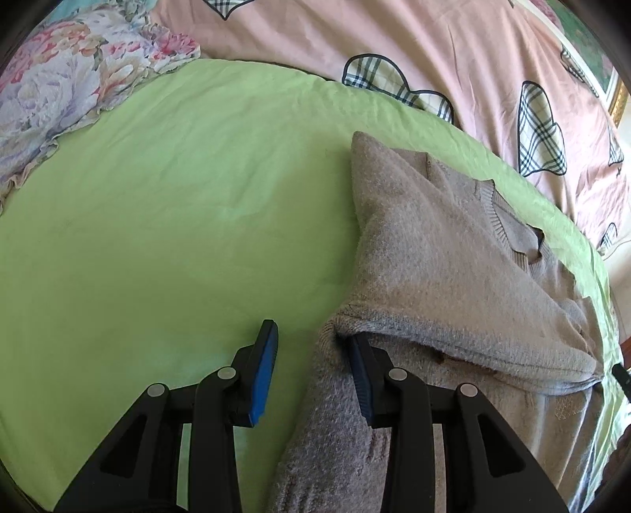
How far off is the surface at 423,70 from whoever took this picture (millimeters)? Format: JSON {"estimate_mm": 246}
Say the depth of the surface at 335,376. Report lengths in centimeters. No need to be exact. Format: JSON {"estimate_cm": 10}
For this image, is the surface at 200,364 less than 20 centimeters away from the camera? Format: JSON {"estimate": true}
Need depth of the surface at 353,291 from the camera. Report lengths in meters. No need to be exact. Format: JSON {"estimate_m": 0.13}
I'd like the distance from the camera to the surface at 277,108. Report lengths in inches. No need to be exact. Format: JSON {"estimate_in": 8}
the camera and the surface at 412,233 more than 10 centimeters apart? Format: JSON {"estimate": true}
